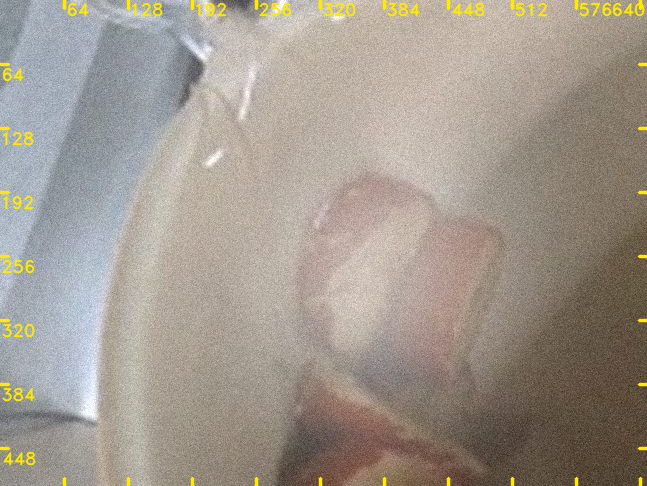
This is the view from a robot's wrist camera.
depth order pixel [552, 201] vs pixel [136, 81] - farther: Pixel [136, 81].
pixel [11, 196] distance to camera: 1.66 metres.
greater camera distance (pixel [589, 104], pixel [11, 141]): Pixel [11, 141].
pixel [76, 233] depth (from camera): 1.87 metres.
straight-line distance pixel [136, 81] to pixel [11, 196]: 0.33 metres.
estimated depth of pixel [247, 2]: 2.09 metres.
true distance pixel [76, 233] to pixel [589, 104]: 1.81 metres.
